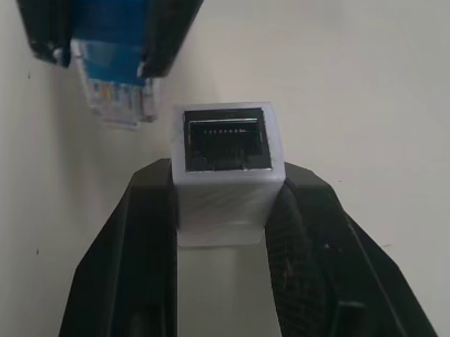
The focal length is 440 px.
Exceeds 1.4 inches in width: the white coupler? Write 1 for yes and 0 for no. -> 0
